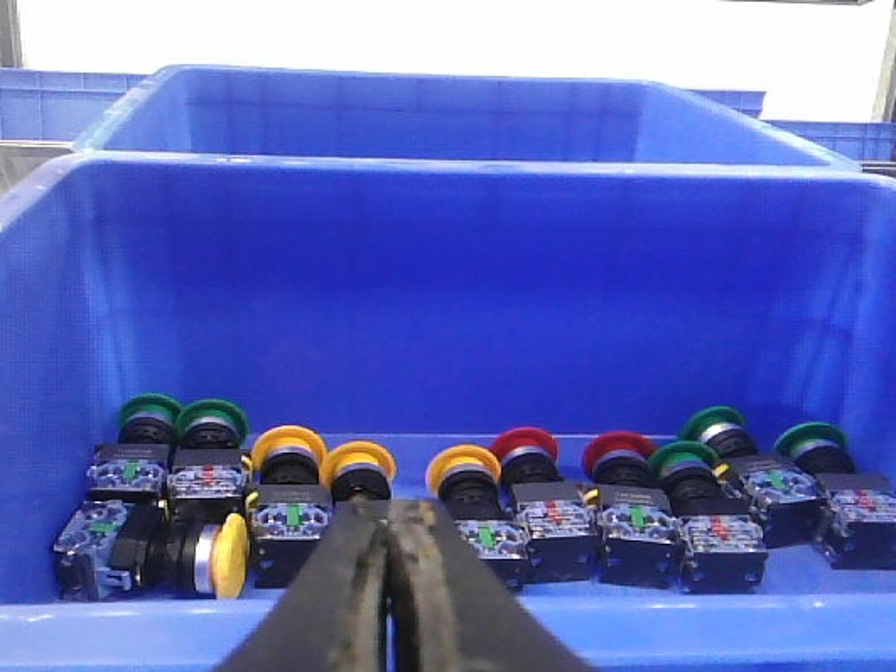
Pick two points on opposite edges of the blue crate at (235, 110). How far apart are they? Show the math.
Real size ≈ 42.7 cm
Opposite edges: (113, 107), (760, 125)
Size in pixels = √((760 - 113)² + (125 - 107)²) = 647 px
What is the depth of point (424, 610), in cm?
8.6
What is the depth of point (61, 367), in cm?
37.2
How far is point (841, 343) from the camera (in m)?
0.458
